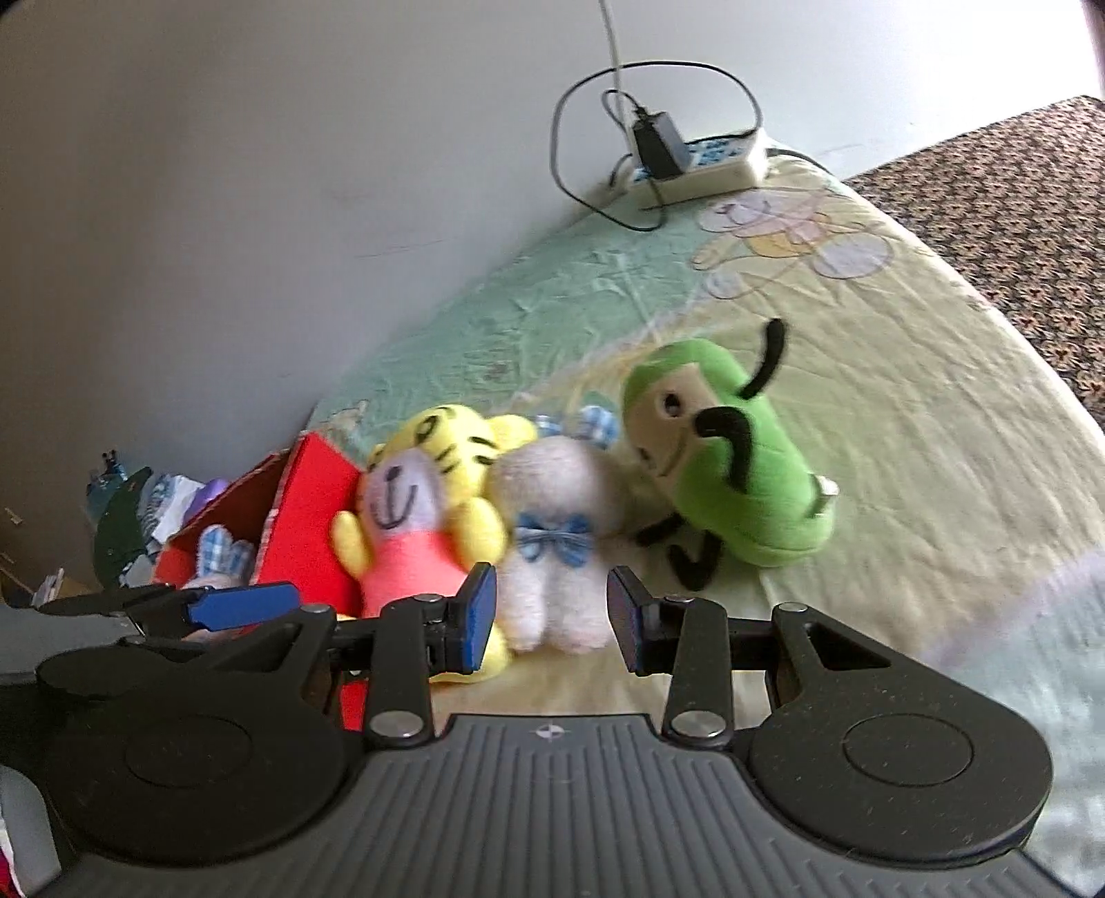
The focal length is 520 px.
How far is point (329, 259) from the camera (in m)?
0.631
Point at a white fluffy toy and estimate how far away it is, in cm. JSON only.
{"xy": [561, 494], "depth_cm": 25.9}
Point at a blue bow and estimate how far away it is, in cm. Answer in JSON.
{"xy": [573, 543], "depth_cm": 25.7}
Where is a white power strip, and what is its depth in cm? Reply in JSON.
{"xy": [723, 166], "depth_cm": 43.8}
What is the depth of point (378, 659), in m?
0.071
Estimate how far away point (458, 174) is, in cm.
56.9
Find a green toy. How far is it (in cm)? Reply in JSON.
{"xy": [711, 441], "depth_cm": 21.3}
